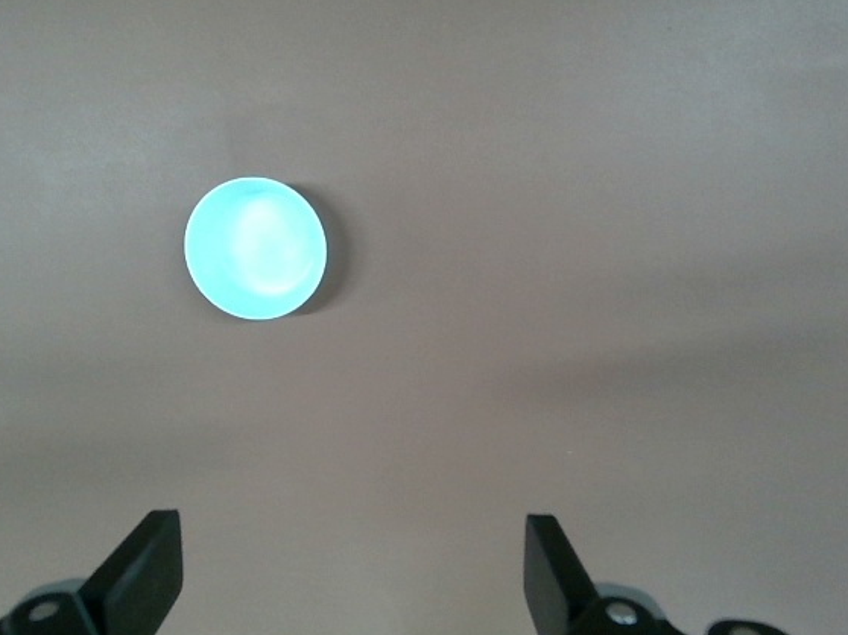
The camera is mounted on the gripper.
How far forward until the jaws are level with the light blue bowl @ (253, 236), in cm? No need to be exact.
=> 38
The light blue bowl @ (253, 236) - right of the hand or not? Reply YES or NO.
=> NO
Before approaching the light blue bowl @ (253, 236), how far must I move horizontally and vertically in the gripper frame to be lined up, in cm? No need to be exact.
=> 12 to the left / 9 up
